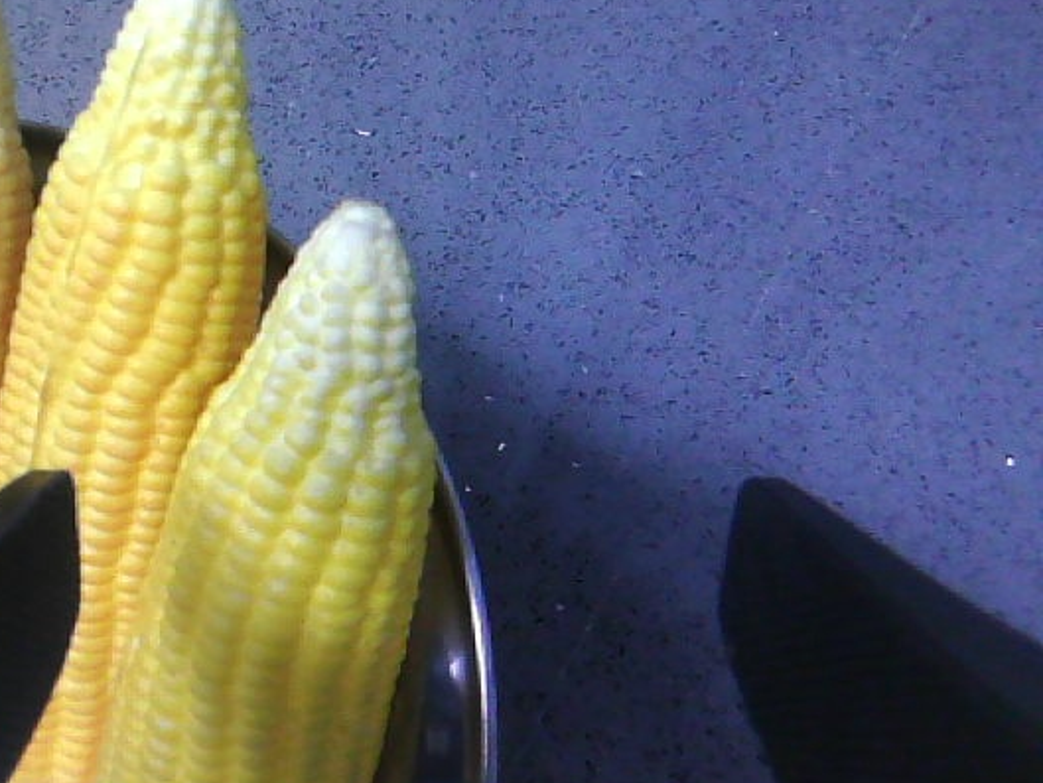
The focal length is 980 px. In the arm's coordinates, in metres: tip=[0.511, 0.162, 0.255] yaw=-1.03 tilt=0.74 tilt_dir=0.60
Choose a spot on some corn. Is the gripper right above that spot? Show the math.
Corn: pixel (257, 683)
Spot straight below the gripper: (421, 581)
Gap right in the image ≈ -0.026 m
Gap up in the image ≈ -0.015 m
Image right, in the arm's axes = (cos(yaw), sin(yaw)) = (cos(-1.03), sin(-1.03)) = (0.515, -0.857)
Image up, in the arm's axes = (-sin(yaw), cos(yaw)) = (0.857, 0.515)
Move = gap right * image right + gap up * image up = -0.026 * (0.515, -0.857) + (-0.015) * (0.857, 0.515) = (-0.026, 0.015) m
New position = tip + move = (0.511, 0.162) + (-0.026, 0.015) = (0.485, 0.177) m
Length of the move = sqrt((-0.026)^2 + 0.015^2) = 0.030 m
Lined up (within 0.02 m)? 0.030 >= 0.02, so no
